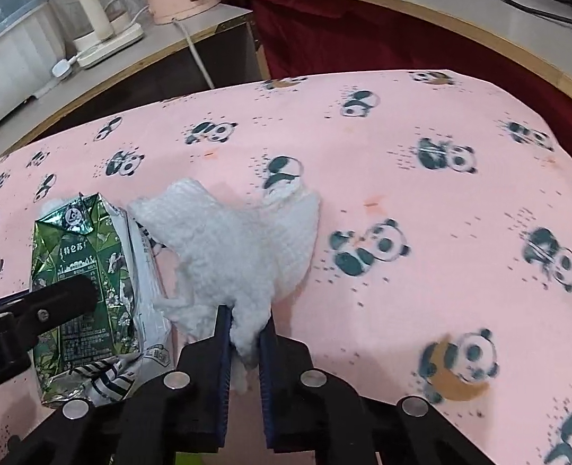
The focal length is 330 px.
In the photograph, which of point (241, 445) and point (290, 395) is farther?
point (241, 445)

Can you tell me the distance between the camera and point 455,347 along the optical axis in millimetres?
114

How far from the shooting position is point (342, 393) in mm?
73

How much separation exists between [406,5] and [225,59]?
355 mm

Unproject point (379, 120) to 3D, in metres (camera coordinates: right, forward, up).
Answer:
(0.061, 0.194, 0.070)

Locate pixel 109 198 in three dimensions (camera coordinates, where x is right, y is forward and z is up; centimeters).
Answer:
(-12.2, 20.4, 2.4)

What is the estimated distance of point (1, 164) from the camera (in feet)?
1.003

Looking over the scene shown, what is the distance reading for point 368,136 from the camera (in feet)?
0.617

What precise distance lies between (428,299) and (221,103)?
20.1cm

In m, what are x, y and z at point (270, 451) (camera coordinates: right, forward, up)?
(-0.004, 0.105, -0.083)

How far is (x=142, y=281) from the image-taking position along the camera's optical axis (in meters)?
0.146

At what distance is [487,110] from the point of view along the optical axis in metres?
0.182

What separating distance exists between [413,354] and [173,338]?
0.334 ft

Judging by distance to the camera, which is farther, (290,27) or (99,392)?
(290,27)

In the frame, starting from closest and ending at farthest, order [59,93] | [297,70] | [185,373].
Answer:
[185,373] < [59,93] < [297,70]

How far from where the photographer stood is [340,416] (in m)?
0.065

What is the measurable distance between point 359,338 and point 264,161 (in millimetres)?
116

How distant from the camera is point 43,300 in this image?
0.105 meters

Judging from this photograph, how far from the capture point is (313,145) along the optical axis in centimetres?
19.2

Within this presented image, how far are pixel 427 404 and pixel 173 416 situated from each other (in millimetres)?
61

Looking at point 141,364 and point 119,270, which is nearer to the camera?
point 141,364

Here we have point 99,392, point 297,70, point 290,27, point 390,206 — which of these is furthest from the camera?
point 297,70

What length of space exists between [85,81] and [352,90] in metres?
0.467
